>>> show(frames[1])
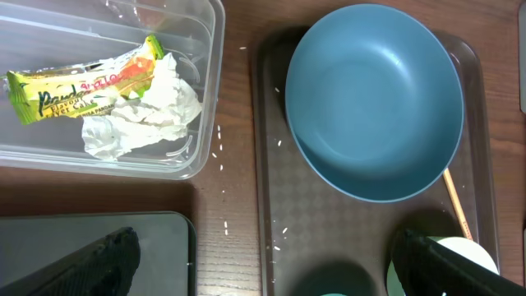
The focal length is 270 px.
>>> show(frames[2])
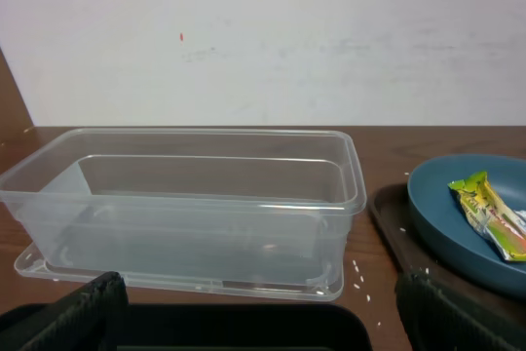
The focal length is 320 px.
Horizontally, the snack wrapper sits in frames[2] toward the right.
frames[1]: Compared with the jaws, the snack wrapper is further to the left in the image.
